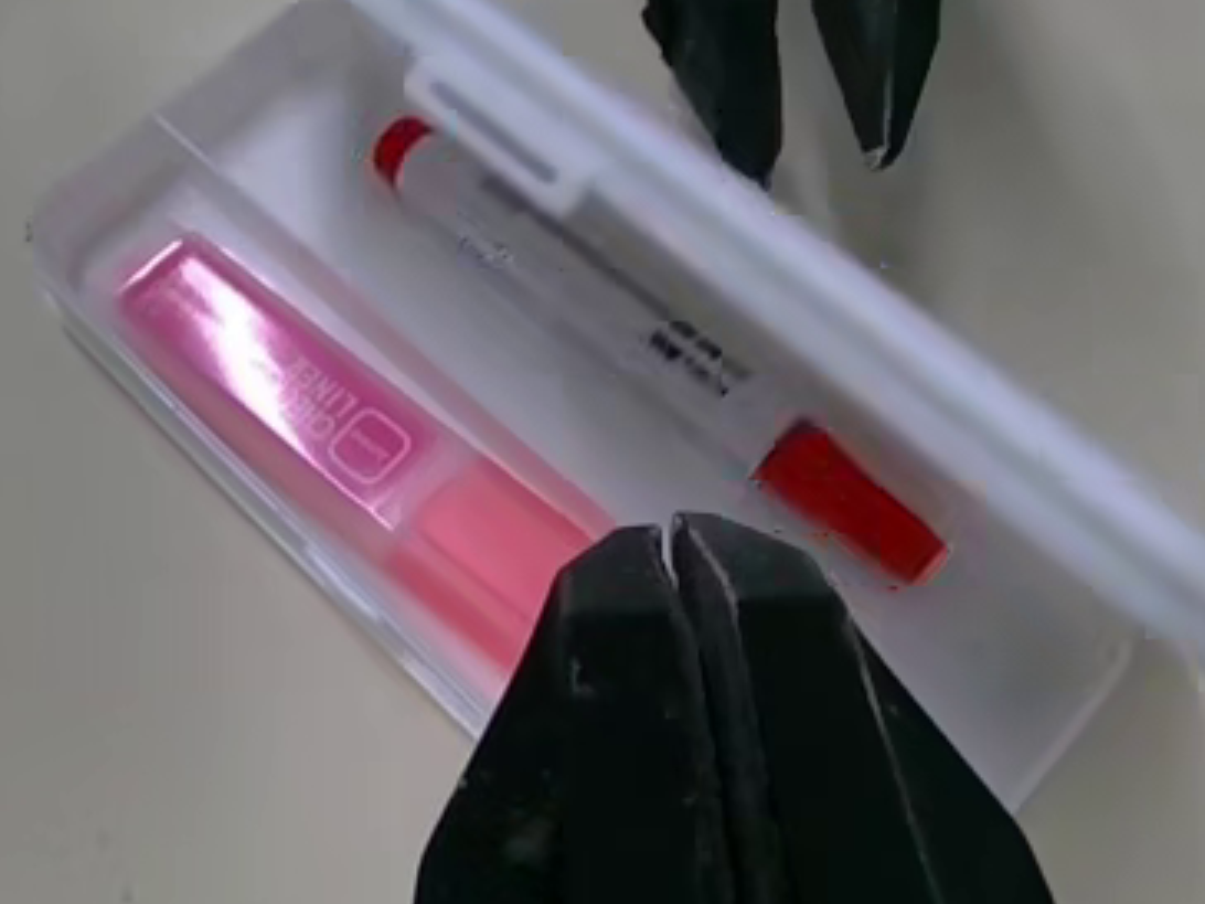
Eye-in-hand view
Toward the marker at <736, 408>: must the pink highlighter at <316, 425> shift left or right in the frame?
right
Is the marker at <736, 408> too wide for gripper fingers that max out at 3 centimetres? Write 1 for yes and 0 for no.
0
